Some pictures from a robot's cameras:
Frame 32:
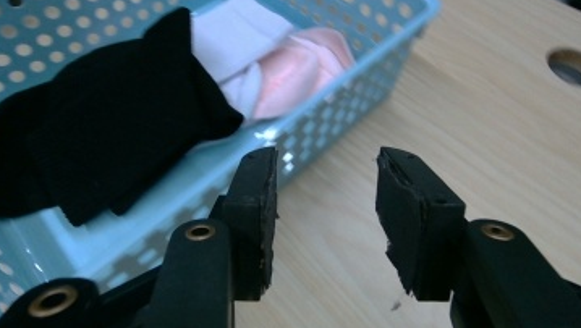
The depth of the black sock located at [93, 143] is twenty-three centimetres.
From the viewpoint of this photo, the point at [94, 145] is twenty-three centimetres away.
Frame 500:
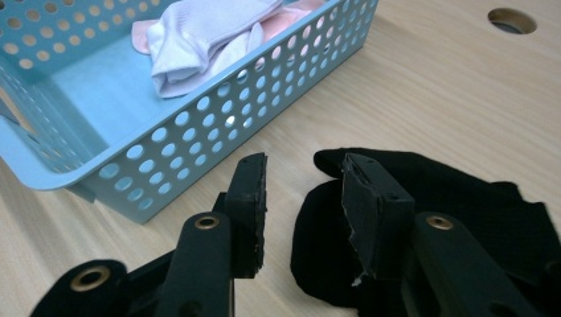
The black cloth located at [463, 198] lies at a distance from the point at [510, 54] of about nineteen centimetres.
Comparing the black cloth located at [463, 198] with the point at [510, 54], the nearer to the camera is the black cloth located at [463, 198].
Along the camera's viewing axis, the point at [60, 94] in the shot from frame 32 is twenty-five centimetres out.
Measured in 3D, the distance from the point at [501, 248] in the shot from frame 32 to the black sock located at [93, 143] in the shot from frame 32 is twenty-four centimetres.
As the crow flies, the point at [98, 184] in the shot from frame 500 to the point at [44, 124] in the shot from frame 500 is ten centimetres.
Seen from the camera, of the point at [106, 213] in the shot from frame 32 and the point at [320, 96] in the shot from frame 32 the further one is the point at [106, 213] in the shot from frame 32.
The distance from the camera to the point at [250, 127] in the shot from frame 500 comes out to twenty-two centimetres.
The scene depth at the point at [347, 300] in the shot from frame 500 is seventeen centimetres.
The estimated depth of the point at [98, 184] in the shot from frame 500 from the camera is fourteen centimetres.
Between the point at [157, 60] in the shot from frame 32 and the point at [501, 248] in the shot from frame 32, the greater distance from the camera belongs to the point at [157, 60] in the shot from frame 32.
